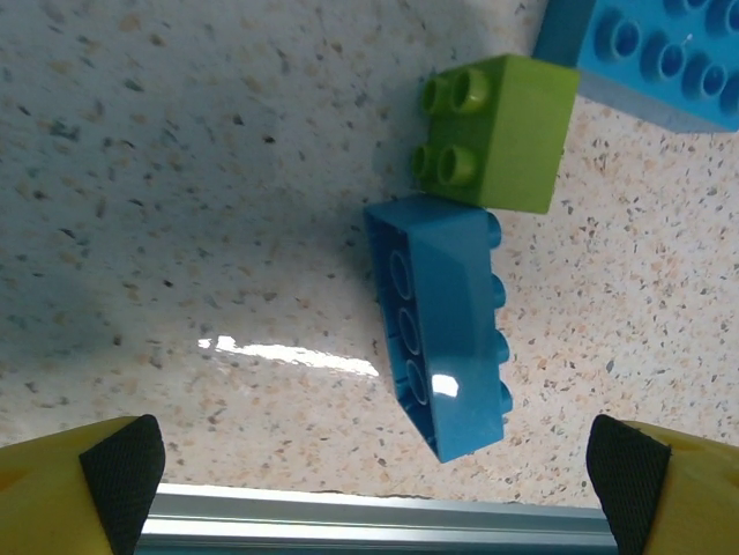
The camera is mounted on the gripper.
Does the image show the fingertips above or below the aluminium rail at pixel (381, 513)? The fingertips appear above the aluminium rail at pixel (381, 513) in the image.
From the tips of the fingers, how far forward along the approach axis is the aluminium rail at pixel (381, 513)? Around 1.3 in to go.
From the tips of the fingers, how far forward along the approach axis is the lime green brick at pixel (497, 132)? Around 1.2 in to go.
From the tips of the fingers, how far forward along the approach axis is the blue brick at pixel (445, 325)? Around 0.8 in to go.
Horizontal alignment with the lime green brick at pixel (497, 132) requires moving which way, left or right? It's right for the lime green brick at pixel (497, 132).
